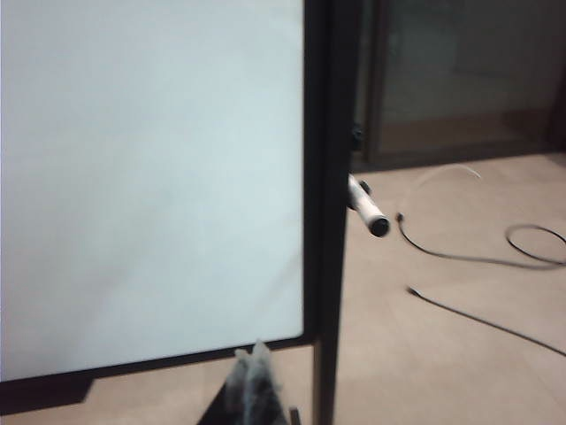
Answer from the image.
i need the depth for the slim cylindrical pen at pixel x=367, y=208
No need to be exact.
Answer: ~30 cm
In this image, which is closer: the point at x=222, y=111 or the point at x=126, y=382?
Answer: The point at x=222, y=111
Distance of the point at x=426, y=132 from the lens? No need to be exact.
Answer: ~216 cm
